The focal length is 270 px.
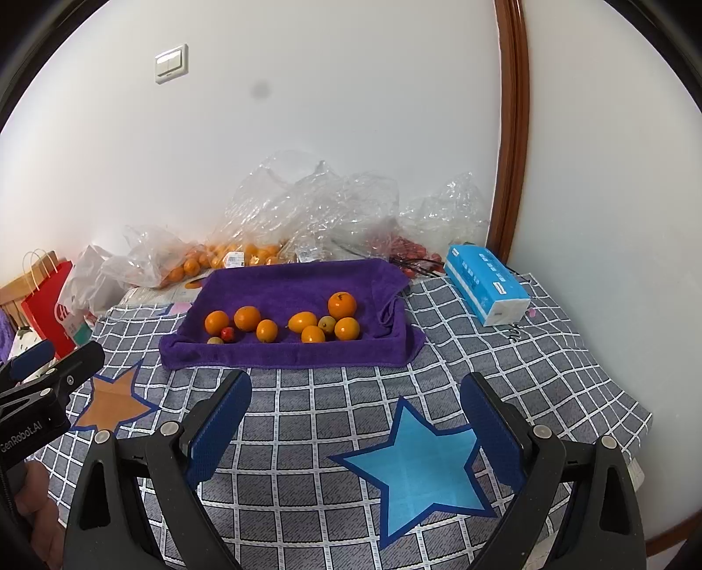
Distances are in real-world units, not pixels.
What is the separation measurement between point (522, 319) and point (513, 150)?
41.7cm

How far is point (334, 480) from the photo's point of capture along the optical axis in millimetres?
214

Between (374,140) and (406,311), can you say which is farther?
(374,140)

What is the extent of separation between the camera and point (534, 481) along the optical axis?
4.6 cm

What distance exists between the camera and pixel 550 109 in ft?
1.181

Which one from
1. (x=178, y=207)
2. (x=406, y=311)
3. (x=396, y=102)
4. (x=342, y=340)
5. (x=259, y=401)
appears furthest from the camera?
(x=178, y=207)

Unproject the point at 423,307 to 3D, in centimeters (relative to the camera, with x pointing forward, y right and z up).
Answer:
(43.1, 11.0, -1.4)

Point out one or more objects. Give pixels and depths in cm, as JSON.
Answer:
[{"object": "blue star", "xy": [417, 472], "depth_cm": 21.9}, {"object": "grey checked cloth", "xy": [307, 438], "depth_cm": 25.8}, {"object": "blue tissue pack", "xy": [487, 283], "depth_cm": 37.5}]

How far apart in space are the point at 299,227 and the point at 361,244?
0.132 metres

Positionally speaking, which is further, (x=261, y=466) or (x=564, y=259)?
(x=564, y=259)

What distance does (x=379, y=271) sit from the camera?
1.549 ft

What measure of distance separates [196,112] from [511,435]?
700 millimetres

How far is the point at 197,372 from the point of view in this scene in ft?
1.056

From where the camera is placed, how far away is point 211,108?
1.366 ft

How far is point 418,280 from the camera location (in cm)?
49.2

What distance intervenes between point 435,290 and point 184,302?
472 mm

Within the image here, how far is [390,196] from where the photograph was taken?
0.416m

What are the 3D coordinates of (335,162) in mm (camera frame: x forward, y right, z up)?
(536, -44, 297)
